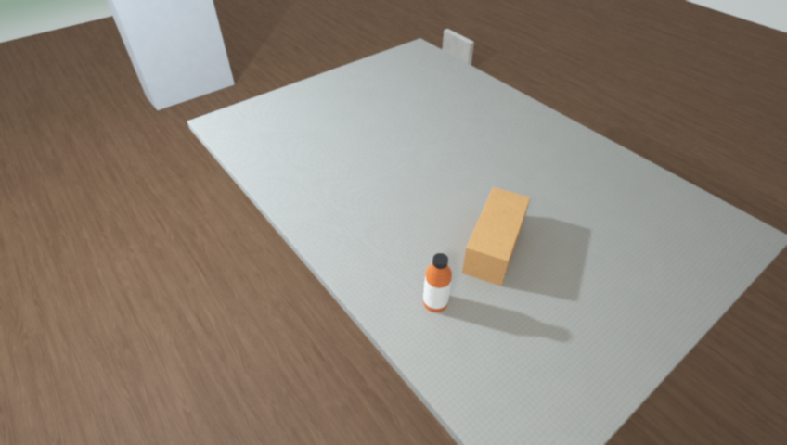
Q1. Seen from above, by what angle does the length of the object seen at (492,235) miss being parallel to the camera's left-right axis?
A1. 66°

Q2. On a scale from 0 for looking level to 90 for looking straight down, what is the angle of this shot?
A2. 46°

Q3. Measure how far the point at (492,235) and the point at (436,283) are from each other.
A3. 19.2 centimetres

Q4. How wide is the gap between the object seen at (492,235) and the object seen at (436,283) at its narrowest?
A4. 7.5 centimetres

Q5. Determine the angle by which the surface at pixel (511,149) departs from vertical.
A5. 90°

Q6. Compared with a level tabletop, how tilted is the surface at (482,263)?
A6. 90°

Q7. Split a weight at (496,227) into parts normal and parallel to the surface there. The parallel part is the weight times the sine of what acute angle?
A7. 0°

